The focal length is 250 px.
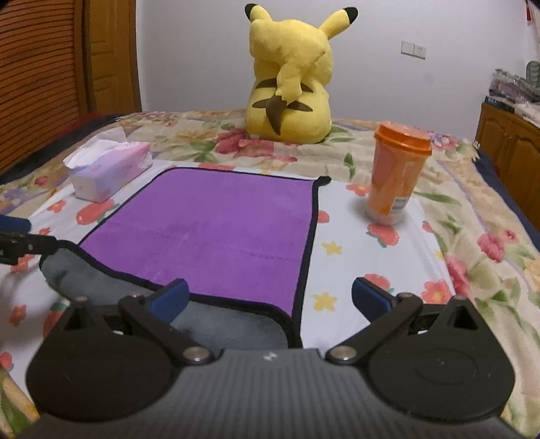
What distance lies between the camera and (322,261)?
0.893ft

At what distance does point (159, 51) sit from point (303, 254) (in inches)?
74.89

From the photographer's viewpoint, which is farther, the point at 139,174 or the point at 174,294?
the point at 139,174

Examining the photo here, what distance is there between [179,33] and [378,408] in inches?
77.28

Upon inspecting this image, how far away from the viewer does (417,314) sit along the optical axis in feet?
0.252

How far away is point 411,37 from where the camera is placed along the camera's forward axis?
3.420 feet

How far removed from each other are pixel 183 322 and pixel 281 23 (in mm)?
649

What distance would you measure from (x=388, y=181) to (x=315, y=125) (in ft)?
1.198

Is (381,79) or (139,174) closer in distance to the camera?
(139,174)

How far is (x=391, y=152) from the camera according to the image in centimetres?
27.3

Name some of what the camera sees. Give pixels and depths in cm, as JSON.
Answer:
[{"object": "orange lidded cup", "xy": [395, 176], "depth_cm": 28.6}]

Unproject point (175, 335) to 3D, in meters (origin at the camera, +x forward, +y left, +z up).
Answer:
(0.063, 0.028, -0.033)

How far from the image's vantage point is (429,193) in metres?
0.444

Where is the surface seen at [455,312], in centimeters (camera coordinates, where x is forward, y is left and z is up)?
(7.0, -6.8, -3.4)

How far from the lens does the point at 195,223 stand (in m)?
0.313

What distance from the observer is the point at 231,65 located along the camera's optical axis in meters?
1.407

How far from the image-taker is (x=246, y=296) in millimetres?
226
